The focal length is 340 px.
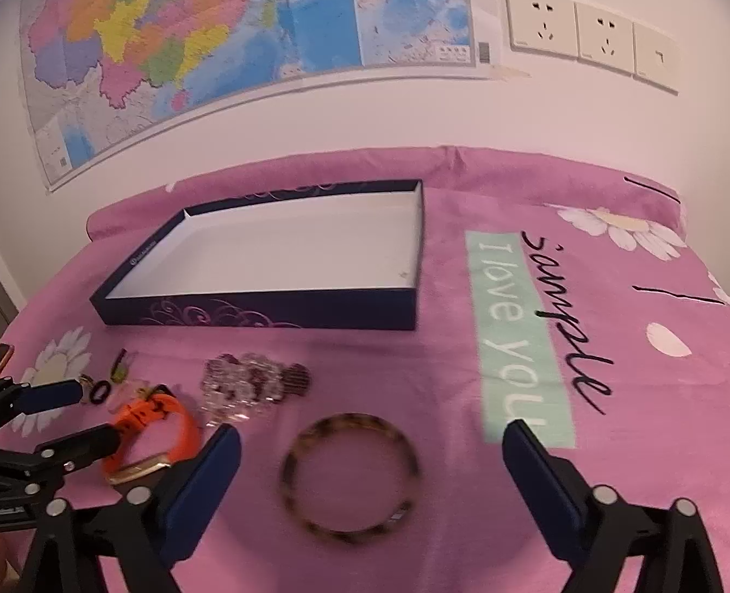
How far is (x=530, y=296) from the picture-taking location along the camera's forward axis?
0.691 ft

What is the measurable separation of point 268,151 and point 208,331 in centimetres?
31.2

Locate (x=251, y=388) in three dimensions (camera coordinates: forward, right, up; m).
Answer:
(0.167, -0.061, -0.049)

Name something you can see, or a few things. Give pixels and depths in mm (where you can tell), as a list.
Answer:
- pink bedsheet [476, 530]: 104 mm
- navy box [280, 264]: 280 mm
- tortoiseshell bangle [351, 476]

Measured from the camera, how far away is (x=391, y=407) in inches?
6.27

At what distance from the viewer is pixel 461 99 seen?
0.346m

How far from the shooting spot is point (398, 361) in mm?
182

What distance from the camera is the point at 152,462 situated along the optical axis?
0.121 meters

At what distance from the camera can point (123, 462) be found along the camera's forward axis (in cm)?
14.2

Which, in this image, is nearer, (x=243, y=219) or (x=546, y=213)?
(x=546, y=213)

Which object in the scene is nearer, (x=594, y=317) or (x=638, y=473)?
(x=638, y=473)

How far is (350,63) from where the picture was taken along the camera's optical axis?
1.118 feet

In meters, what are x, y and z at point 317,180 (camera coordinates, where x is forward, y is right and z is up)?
(0.423, -0.063, 0.156)

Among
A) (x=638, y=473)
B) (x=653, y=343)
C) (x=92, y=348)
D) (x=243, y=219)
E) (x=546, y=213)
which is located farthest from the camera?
(x=243, y=219)

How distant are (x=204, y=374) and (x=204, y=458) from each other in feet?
0.397

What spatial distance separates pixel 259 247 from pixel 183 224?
15.2 cm

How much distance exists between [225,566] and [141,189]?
61.7cm

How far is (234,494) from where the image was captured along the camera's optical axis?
12.8 centimetres
